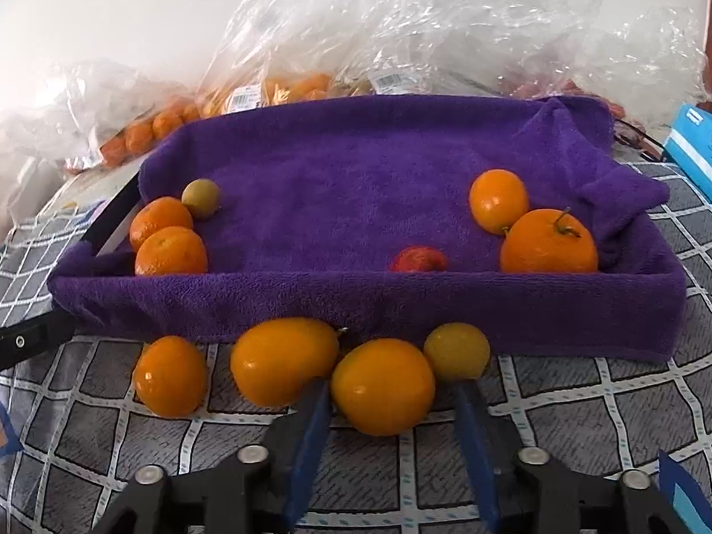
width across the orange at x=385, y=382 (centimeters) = 3.1
